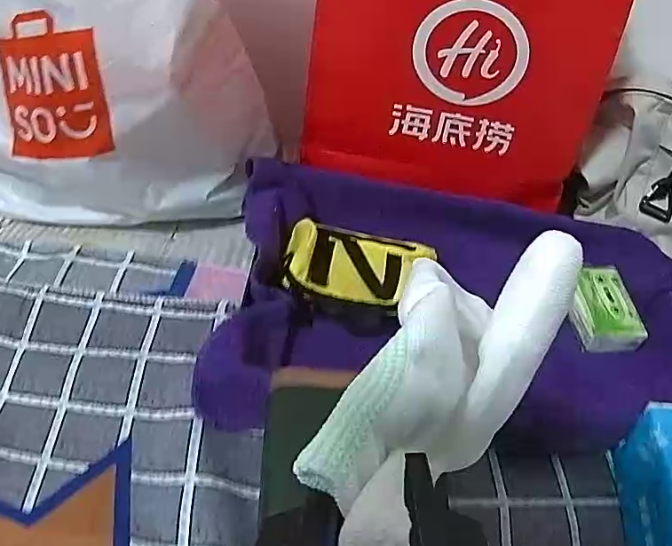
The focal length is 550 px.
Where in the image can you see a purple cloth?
(601, 392)

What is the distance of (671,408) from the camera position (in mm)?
263

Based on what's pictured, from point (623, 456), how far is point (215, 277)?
0.292 meters

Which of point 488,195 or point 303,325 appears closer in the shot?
point 303,325

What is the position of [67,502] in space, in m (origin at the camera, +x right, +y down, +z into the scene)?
(-0.139, 0.113, 0.236)

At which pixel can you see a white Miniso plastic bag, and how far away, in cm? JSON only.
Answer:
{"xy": [92, 8], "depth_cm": 26.3}

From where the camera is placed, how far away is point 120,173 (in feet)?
1.137

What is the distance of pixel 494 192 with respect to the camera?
0.436 metres

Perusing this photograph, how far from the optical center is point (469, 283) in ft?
1.313

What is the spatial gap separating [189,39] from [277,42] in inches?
7.20

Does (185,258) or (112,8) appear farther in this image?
(185,258)

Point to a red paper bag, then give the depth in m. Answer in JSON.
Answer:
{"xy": [465, 43], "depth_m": 0.358}

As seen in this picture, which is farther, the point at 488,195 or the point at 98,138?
the point at 488,195

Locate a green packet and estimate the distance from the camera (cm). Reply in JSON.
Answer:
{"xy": [612, 319], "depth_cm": 36.0}

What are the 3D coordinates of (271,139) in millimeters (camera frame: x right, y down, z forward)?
(-52, -107, 427)

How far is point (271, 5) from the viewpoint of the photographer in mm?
442

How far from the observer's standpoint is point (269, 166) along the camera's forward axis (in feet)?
1.292

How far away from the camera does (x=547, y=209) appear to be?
1.463 ft

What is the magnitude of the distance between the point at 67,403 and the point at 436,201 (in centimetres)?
30.7

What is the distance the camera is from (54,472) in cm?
24.7

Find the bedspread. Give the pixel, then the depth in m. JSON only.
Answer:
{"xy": [39, 354], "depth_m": 0.302}

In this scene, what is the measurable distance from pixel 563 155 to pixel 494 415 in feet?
1.141
